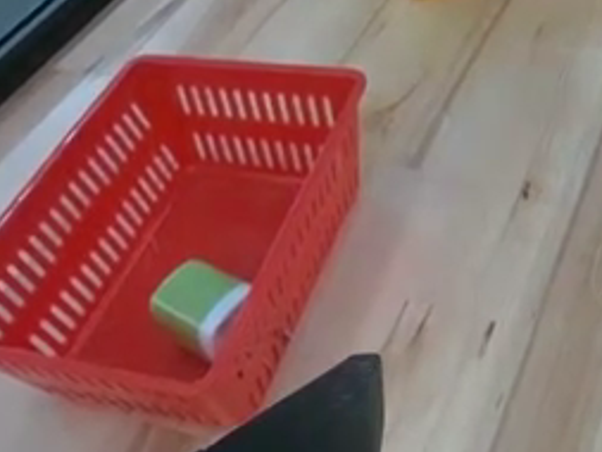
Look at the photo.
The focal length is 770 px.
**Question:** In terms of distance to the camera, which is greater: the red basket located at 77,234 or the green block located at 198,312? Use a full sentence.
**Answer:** Out of the red basket located at 77,234 and the green block located at 198,312, the one further from the camera is the red basket.

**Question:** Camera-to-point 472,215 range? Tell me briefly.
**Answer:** Looking through the camera, point 472,215 is about 33.0cm away.

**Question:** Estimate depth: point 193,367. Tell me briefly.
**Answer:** The depth at point 193,367 is 31.6cm.

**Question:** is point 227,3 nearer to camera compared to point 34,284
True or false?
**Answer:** false

